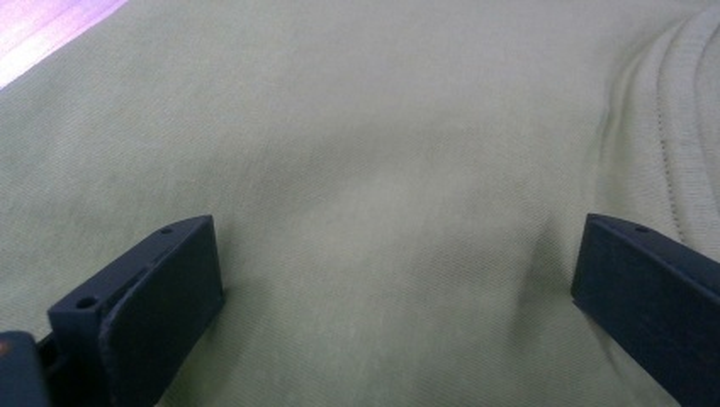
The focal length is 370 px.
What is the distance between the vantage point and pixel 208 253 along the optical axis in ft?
0.261

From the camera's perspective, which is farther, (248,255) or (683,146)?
(683,146)

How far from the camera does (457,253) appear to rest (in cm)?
10.2

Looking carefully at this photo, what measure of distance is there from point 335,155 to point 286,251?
0.113ft

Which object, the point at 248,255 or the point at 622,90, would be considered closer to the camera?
the point at 248,255

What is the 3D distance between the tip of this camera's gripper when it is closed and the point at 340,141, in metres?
0.032

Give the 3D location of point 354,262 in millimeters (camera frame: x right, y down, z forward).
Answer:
(-2, 16, 102)

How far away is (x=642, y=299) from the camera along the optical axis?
69 millimetres

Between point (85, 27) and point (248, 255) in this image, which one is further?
point (85, 27)

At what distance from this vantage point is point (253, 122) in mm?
122

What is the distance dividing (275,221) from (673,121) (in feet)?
0.448

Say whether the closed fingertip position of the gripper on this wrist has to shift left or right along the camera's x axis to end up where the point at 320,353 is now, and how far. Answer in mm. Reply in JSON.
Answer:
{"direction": "left", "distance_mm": 19}

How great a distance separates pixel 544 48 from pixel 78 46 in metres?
0.180

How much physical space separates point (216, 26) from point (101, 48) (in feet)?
0.142

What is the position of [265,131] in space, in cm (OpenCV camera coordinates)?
(-3.1, -2.4, 12.0)

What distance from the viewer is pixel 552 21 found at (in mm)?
153

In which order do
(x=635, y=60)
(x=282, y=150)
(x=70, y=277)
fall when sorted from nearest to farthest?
(x=70, y=277) < (x=282, y=150) < (x=635, y=60)

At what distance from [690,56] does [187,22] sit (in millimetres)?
196

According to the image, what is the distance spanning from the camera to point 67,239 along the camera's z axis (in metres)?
0.104

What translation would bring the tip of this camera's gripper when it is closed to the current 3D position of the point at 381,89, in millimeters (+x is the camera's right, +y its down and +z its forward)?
(-2, -49, 18)

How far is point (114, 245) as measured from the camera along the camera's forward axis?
9.4cm

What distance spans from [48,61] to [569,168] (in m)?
0.187

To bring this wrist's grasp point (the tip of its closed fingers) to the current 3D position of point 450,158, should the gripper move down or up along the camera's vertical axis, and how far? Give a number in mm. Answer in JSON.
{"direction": "up", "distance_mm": 22}

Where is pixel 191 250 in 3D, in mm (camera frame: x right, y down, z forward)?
(-34, 9, 74)

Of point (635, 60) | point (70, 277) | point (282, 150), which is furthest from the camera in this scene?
point (635, 60)

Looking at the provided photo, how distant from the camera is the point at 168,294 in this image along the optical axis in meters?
0.067

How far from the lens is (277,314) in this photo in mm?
86
